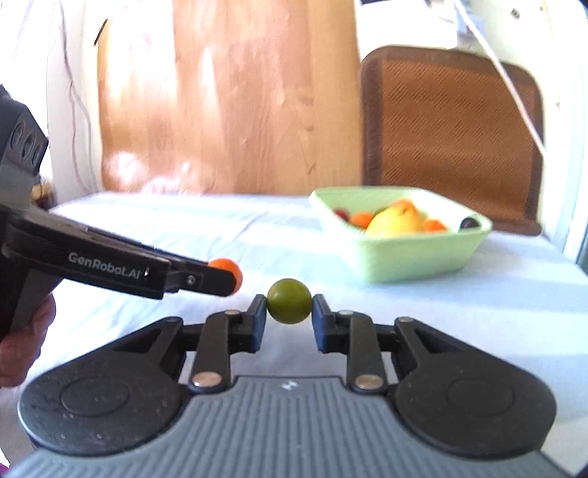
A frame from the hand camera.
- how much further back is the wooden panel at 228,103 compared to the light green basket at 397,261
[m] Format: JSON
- {"estimate_m": 0.312}
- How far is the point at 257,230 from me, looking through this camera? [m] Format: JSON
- {"estimate_m": 0.372}
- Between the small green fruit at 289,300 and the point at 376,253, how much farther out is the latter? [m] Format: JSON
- {"estimate_m": 0.081}
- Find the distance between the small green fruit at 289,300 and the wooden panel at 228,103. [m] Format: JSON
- {"estimate_m": 0.525}
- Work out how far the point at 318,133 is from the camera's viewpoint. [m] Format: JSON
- {"estimate_m": 0.501}
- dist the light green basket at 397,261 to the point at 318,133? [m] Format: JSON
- {"estimate_m": 0.358}
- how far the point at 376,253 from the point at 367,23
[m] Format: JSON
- {"estimate_m": 0.452}
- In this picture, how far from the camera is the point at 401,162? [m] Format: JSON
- {"estimate_m": 0.457}
